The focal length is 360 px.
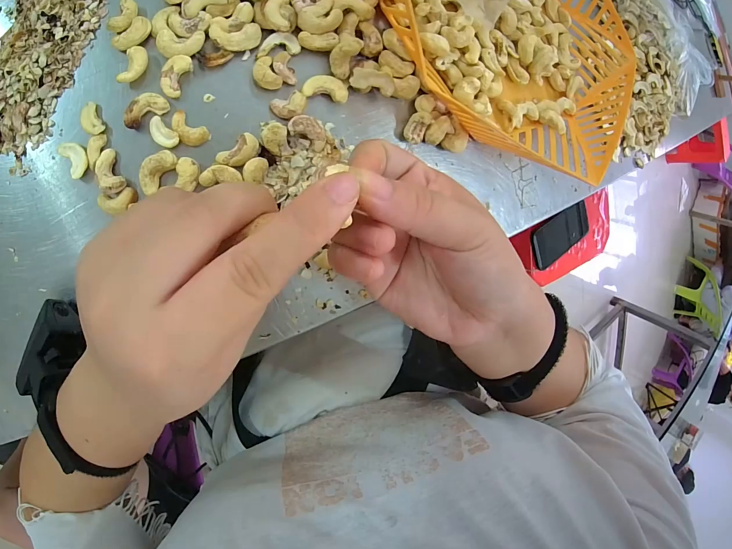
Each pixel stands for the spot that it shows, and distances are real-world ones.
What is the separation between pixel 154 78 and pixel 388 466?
261mm

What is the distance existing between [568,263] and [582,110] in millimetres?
446

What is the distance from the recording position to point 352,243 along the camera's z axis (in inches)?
5.24

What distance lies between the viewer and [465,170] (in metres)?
0.25

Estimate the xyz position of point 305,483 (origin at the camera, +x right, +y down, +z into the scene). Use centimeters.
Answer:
(-2.8, 11.1, 16.4)

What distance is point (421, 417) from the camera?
0.21m

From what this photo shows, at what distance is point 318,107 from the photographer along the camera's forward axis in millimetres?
201

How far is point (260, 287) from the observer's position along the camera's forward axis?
0.315 feet

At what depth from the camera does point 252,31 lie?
6.46 inches

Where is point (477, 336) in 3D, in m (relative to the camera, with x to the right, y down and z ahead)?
(0.055, 0.030, 0.167)

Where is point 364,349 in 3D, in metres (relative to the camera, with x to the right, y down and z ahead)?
(-0.001, 0.063, 0.301)

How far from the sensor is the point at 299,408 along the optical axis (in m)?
0.26

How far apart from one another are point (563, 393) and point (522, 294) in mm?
120

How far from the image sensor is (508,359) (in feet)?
0.62

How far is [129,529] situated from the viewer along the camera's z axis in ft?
0.52
